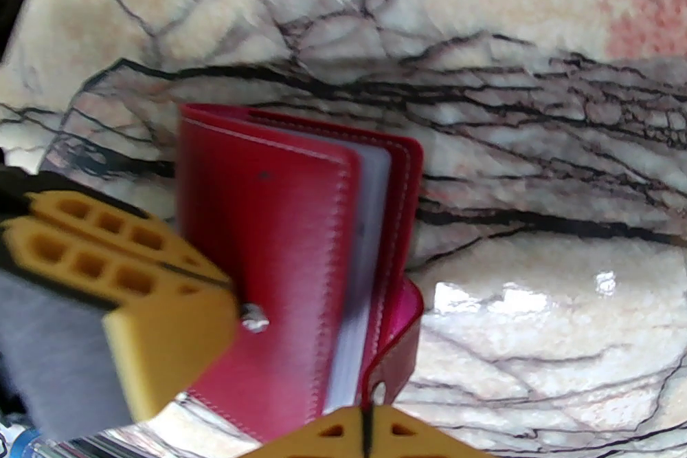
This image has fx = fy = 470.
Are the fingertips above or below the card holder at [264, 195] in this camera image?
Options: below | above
below
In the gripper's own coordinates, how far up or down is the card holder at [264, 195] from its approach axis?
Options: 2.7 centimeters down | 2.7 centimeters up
2.7 centimeters up
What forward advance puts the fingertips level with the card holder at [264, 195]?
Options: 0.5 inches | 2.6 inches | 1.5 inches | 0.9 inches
1.5 inches
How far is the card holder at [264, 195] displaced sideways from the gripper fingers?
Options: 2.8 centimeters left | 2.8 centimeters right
2.8 centimeters left
